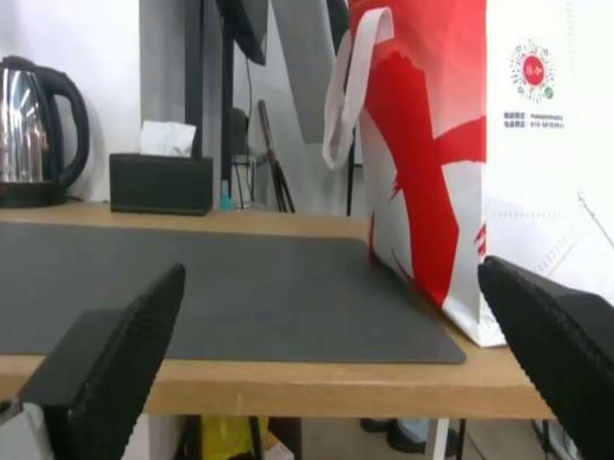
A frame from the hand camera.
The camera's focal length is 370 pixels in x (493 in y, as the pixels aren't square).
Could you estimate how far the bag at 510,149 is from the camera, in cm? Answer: The camera is 32.4 centimeters from the bag at 510,149.
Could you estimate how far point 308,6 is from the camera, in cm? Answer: The camera is 171.7 centimeters from point 308,6.
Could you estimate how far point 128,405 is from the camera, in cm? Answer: The camera is 8.9 centimeters from point 128,405.
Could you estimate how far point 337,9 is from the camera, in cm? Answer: The camera is 173.6 centimeters from point 337,9.
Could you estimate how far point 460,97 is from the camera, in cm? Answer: The camera is 33.0 centimeters from point 460,97.
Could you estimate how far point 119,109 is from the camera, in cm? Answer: The camera is 86.9 centimeters from point 119,109.
